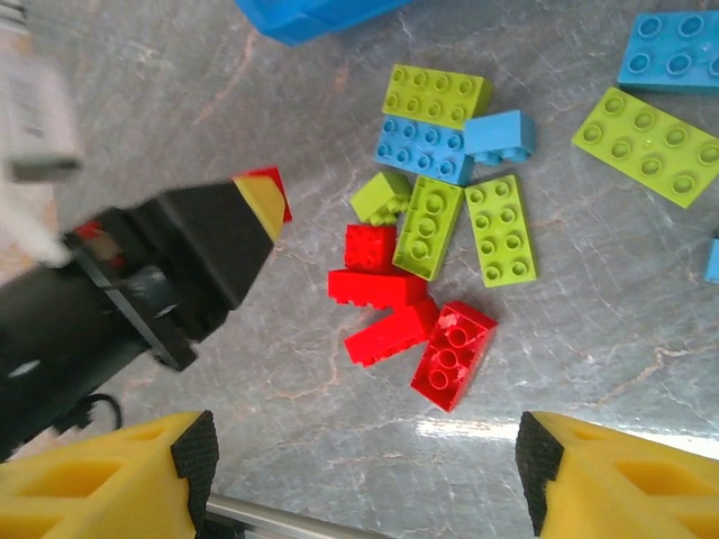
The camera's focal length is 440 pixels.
Should I advise someone starting from the yellow-green lego at (670, 156) to search to the left in the image for the blue brick at (416, 146)?

yes

Suppose the image is mirrored top-to-bottom; is the blue brick at (416, 146) then positioned higher in it than the green brick at (500, 230)?

no

If the image is cropped to the columns between its right edge and the yellow-green lego at (670, 156)'s center, is the blue brick at (416, 146)'s center inside the crop?

no

Seen from the wrist camera, if the gripper carried a box over to the green brick at (500, 230), which way would the gripper move, right or left?

right

Sliding a ruler held flat across the picture from its top edge downward, which of the blue brick at (416, 146) or the green brick at (500, 230) does the ruler reach first?

the blue brick

